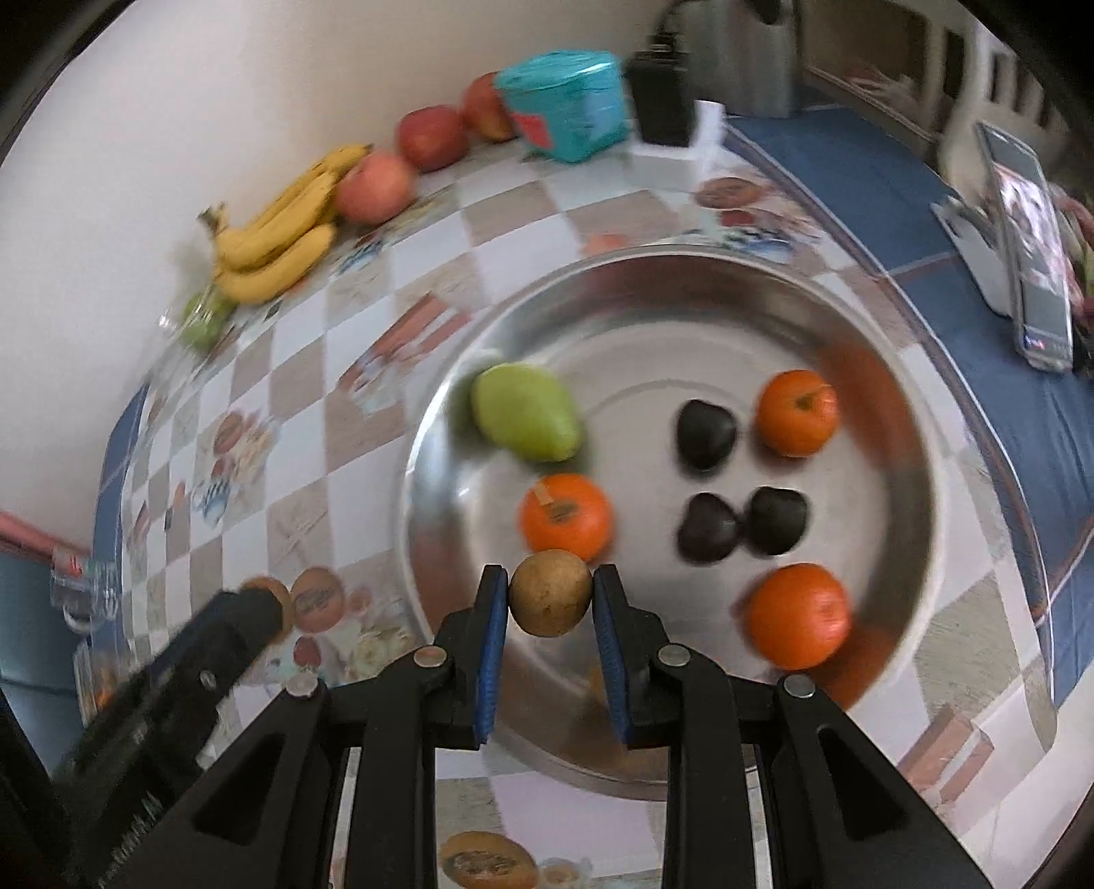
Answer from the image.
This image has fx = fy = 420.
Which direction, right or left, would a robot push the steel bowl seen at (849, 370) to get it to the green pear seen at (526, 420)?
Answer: left
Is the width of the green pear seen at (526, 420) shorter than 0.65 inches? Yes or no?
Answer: no
